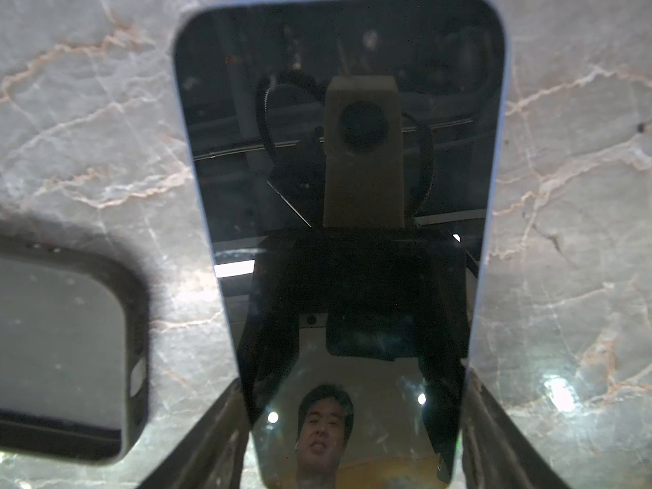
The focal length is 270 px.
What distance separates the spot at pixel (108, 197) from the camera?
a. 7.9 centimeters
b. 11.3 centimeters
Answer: a. 7.9 centimeters
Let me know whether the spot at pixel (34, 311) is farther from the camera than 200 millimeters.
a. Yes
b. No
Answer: b. No
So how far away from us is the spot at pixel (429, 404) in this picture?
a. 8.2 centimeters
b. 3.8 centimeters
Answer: a. 8.2 centimeters
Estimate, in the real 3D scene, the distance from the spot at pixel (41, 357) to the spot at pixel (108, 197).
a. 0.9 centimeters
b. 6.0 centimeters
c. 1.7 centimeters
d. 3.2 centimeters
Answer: b. 6.0 centimeters
